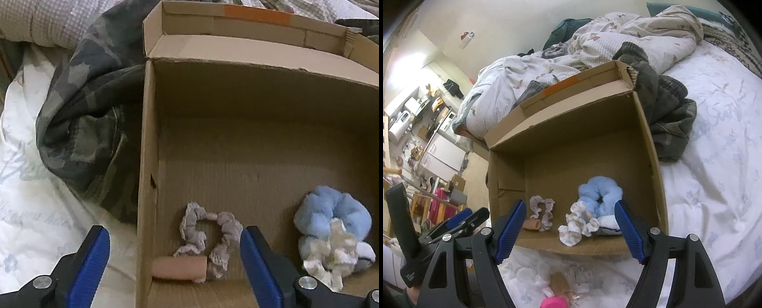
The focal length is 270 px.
Give me the depth of the cream scrunchie @ [328, 255]. (in inches) Round it. Answer in a sentence.
In camera coordinates, the cream scrunchie @ [328, 255] has a depth of 8 inches.

What's the camera depth reading for the camouflage garment @ [87, 134] in inches? Round it. Answer in a sentence.
From the lens, the camouflage garment @ [87, 134] is about 10 inches away.

Which of the tan roll @ [180, 269] or the point at [63, 114] is the shorter distance from the camera? Answer in a sentence.
Checking the tan roll @ [180, 269] against the point at [63, 114], the one with less depth is the tan roll @ [180, 269].

